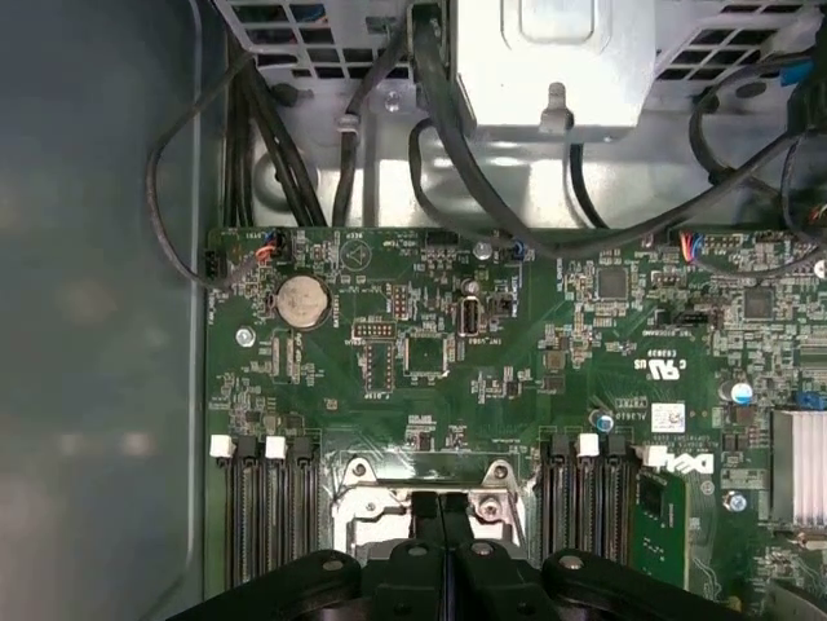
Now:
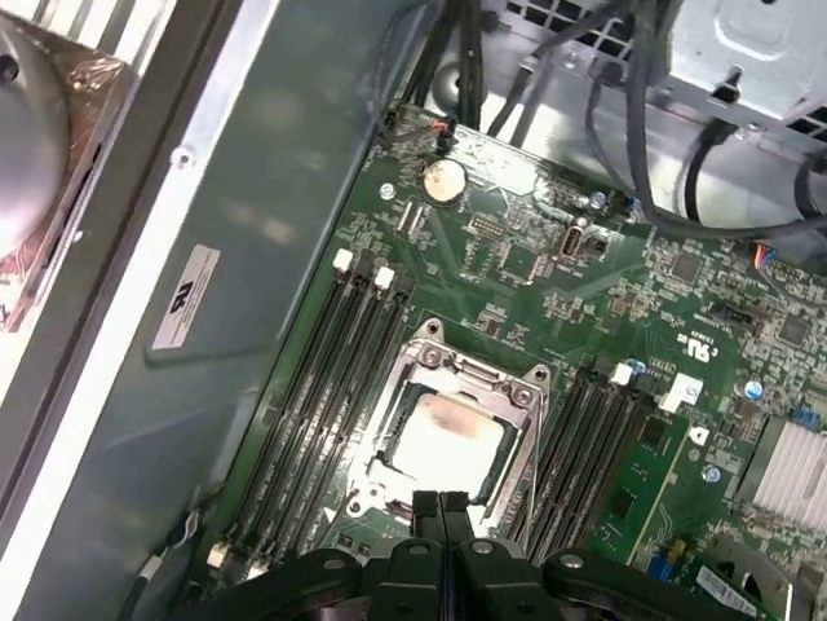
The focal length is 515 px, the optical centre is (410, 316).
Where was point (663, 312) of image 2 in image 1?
[607, 343]
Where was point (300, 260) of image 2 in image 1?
[169, 472]
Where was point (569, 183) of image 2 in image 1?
[443, 244]
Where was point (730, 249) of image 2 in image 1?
[652, 242]
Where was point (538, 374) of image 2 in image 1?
[497, 471]
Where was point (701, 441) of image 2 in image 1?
[708, 469]
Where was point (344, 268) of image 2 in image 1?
[226, 455]
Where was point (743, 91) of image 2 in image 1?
[575, 110]
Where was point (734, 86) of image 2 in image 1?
[563, 106]
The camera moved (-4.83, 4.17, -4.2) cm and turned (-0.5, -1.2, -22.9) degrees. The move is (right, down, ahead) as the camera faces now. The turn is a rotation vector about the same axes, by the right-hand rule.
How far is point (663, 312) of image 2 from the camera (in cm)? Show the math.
Match in image 1: (607, 343)
Lens distortion: small
Without the rotation = (607, 343) rotated by (0.5, 1.2, 22.9) degrees = (594, 416)
Shift in y = 416 - 312 = 104 px
Pixels from centre = 416 - 316 = 100 px
Depth = (focal length · move down - pixels from centre · move ahead) / shift = (515 · 4.17 - 100 · (-4.2)) / 104 = (2147.55 - (-420)) / 104 = 2567.55 / 104 = 24.7 cm
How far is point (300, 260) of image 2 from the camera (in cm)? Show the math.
Match in image 1: (169, 472)
Lens distortion: small
Without the rotation = (169, 472) rotated by (0.5, 1.2, 22.9) degrees = (142, 363)
Shift in x = 142 - 300 = -158 px
Pixels from centre = 142 - 410 = -268 px
Depth = (focal length · move right - pixels from centre · move ahead) / shift = (515 · (-4.83) - (-268) · (-4.2)) / (-158) = (-2487.45 - 1125.6) / (-158) = -3613.05 / (-158) = 22.9 cm
